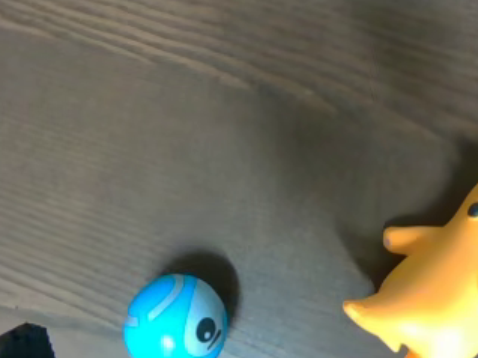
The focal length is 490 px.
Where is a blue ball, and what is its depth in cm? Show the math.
Location: (176, 325)
Endpoints: (124, 327), (227, 327)
Span in the image = 227 - 124 = 103 px
Physical span ≈ 5.7 cm
Depth = focal length · physical span / span in the image = 490 · 5.7 / 103 = 27.1 cm
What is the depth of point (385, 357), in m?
0.31
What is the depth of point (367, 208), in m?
0.33
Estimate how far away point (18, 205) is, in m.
0.34
